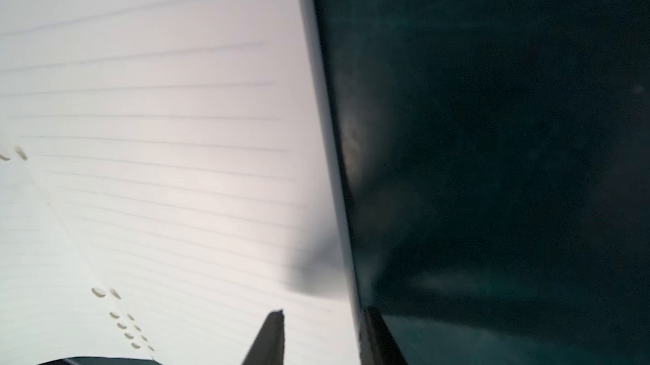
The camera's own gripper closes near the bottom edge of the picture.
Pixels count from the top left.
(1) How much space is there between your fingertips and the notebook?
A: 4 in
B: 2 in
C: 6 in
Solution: A
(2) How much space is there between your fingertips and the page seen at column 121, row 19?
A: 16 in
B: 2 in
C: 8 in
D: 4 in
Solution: D
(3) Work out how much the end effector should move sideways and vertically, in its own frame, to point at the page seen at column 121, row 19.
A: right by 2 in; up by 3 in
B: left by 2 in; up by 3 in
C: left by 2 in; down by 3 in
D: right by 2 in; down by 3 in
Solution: B
